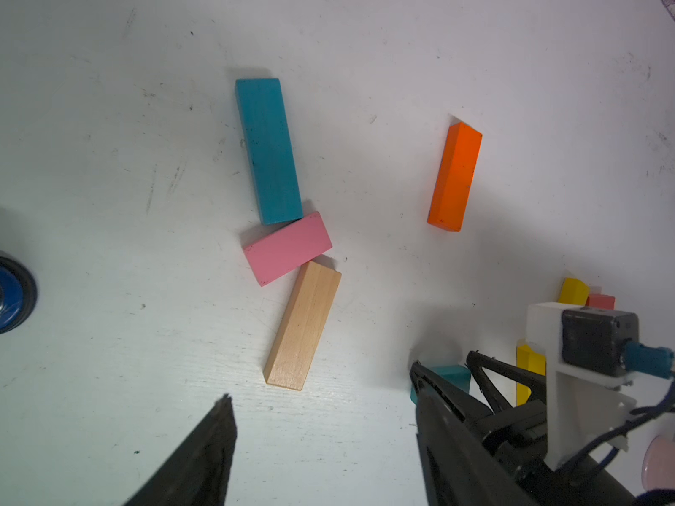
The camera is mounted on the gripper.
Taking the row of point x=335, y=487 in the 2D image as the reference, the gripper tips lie above it.
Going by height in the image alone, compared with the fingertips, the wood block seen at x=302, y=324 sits higher.
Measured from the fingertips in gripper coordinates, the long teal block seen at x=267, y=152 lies 4.3 cm to the left, 5.7 cm up and 13.6 cm forward.
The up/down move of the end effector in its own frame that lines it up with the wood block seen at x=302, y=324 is 5.2 cm down.
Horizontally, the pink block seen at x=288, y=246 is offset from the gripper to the left.
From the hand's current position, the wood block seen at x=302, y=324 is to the left.
